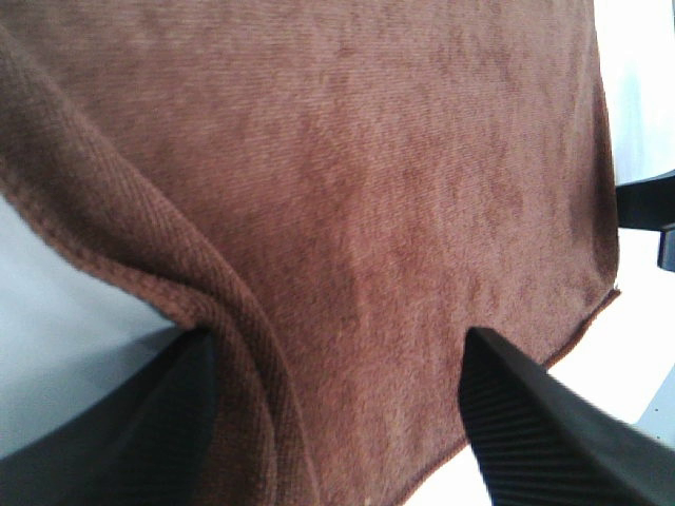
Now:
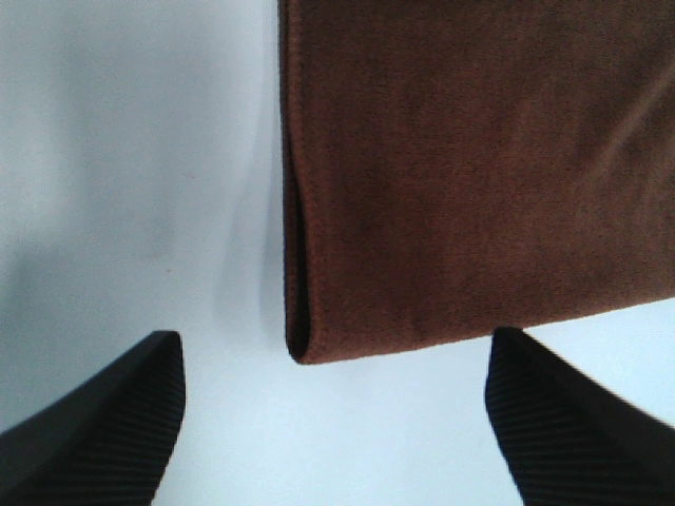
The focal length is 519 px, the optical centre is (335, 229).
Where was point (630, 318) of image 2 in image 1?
out of view
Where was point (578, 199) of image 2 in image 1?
out of view
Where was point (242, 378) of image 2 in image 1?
out of view
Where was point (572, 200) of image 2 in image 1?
out of view
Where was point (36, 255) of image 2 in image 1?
out of view
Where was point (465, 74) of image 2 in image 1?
out of view
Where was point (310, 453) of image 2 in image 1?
out of view
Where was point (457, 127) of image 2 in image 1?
out of view
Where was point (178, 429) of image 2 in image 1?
on the gripper
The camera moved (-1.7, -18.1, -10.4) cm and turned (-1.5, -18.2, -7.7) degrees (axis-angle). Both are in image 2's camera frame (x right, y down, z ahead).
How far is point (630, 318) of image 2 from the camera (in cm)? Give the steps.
Match in image 1: out of view, so can't triangulate
Estimated depth ≈ 27.0 cm
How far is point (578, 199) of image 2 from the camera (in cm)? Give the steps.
Match in image 1: out of view, so can't triangulate
Estimated depth ≈ 24.2 cm
